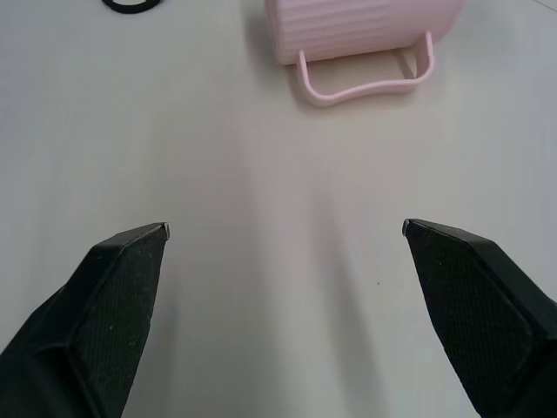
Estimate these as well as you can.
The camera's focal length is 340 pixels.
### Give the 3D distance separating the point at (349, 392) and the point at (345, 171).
11 cm.

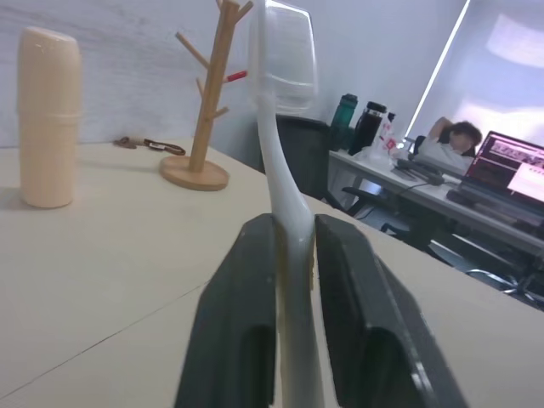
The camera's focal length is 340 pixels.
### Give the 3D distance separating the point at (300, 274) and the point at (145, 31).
63 cm.

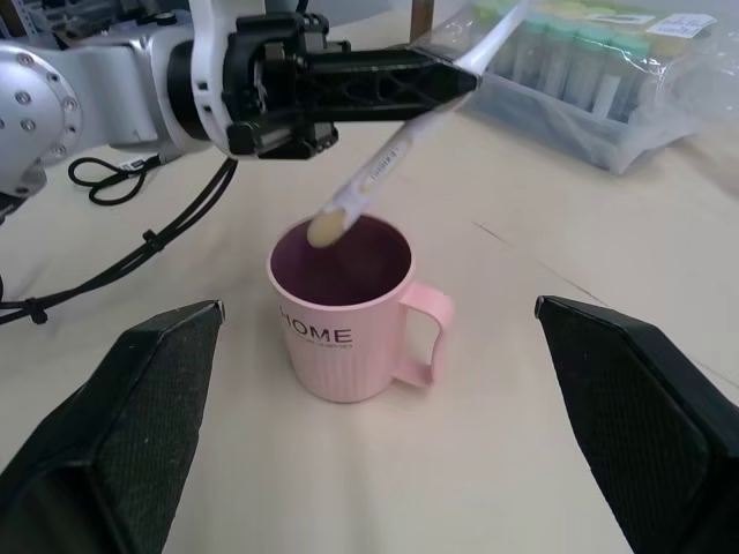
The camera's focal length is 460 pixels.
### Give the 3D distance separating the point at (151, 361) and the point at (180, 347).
1 cm.

